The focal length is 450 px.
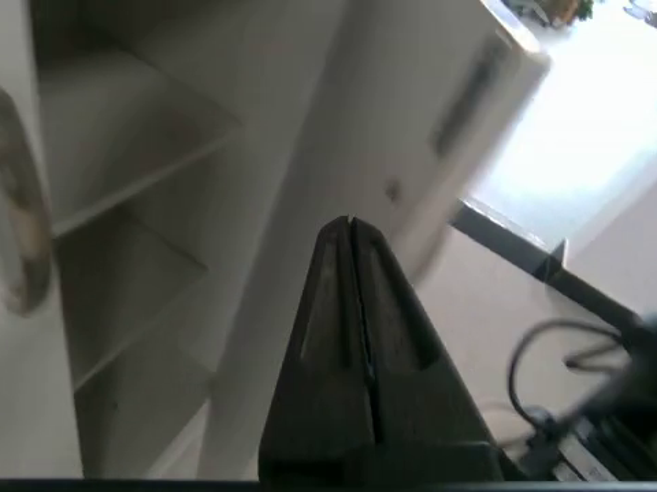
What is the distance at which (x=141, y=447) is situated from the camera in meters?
0.64

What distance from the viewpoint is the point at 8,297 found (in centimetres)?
16.1

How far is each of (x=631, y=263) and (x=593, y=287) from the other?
0.382 feet

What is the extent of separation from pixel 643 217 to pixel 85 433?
130.6 cm

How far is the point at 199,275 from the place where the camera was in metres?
0.60

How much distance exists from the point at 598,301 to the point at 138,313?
1.24m

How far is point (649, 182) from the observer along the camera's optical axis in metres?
1.12

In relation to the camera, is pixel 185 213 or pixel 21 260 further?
pixel 185 213

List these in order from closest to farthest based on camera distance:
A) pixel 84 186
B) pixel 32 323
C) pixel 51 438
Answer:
pixel 32 323 < pixel 51 438 < pixel 84 186

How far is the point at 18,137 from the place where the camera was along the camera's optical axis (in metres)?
0.13

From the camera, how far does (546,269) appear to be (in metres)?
1.38

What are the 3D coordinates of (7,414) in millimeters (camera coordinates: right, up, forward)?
(-145, -76, 193)

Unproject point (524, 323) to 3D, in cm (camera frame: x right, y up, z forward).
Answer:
(52.7, -20.9, 121.2)

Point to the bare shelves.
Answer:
(136,164)

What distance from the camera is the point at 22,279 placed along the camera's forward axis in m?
0.16

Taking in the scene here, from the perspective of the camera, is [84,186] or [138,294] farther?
[138,294]

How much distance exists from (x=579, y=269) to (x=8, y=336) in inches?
54.50

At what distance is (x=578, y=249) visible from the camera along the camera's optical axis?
126.1 centimetres
